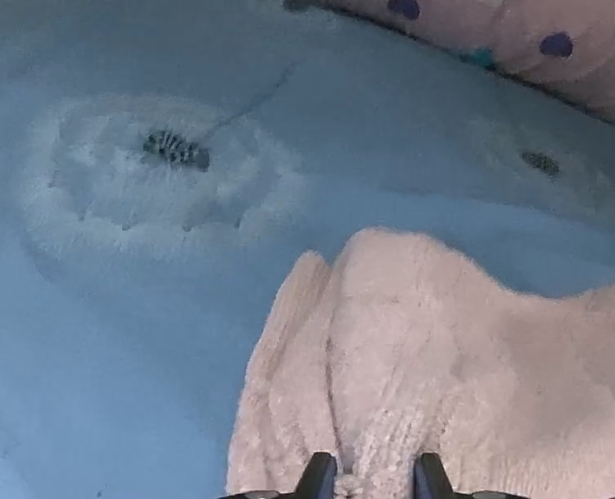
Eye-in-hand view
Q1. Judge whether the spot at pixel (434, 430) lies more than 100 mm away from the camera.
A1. Yep.

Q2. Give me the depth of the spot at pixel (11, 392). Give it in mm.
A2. The spot at pixel (11, 392) sits about 208 mm away.

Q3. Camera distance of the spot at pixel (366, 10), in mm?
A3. About 714 mm.

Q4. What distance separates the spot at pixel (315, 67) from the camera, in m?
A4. About 0.560 m.

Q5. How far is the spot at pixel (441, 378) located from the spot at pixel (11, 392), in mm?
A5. ~158 mm

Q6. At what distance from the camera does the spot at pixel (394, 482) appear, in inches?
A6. Looks like 5.3 in.

